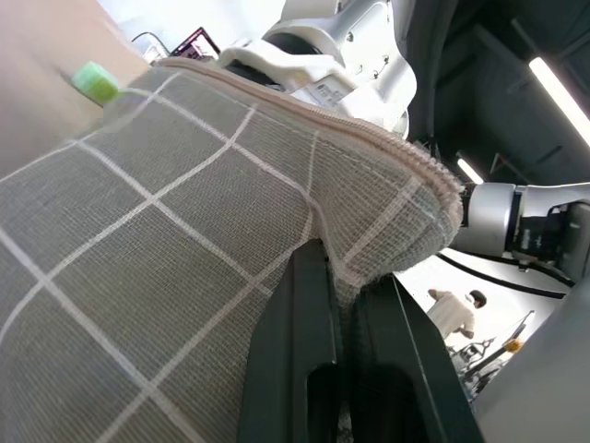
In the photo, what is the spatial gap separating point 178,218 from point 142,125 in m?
0.05

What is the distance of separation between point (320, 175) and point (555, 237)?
0.867ft

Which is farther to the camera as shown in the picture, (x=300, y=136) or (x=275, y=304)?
(x=300, y=136)

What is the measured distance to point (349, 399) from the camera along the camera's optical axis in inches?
2.65

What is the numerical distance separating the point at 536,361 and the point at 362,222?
19.2cm

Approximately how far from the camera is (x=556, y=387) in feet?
0.61

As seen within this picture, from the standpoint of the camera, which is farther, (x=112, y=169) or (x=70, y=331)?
(x=112, y=169)

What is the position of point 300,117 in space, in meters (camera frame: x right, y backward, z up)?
(0.002, -0.114, 0.034)

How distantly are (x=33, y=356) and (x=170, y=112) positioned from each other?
0.09 metres

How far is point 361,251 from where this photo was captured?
0.239 ft

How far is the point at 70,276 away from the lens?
0.10m

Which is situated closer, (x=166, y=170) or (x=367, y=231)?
(x=367, y=231)

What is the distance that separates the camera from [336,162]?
0.305 ft

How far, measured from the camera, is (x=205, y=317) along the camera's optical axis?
0.291 feet

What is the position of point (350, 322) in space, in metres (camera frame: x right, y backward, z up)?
(0.011, -0.070, -0.019)

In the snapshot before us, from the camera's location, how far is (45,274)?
9.6 cm

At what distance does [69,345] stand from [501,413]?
208 mm

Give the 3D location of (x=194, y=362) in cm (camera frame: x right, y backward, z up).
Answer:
(-2.3, -8.3, -3.1)

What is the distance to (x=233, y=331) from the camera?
87mm

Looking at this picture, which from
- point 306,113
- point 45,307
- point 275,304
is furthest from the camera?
point 306,113

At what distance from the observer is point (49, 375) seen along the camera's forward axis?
82 millimetres

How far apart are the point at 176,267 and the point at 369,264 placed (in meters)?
0.05

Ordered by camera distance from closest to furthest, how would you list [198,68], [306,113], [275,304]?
[275,304]
[306,113]
[198,68]
